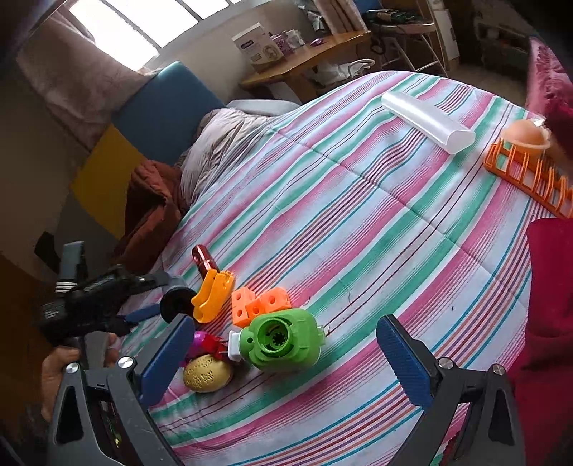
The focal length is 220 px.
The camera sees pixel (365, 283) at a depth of 18 cm.
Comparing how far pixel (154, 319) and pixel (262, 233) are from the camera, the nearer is pixel (262, 233).
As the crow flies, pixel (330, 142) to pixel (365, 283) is 22 cm.
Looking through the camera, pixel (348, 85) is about 36 cm away.
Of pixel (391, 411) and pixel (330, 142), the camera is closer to pixel (391, 411).
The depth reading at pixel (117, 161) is 65 cm.
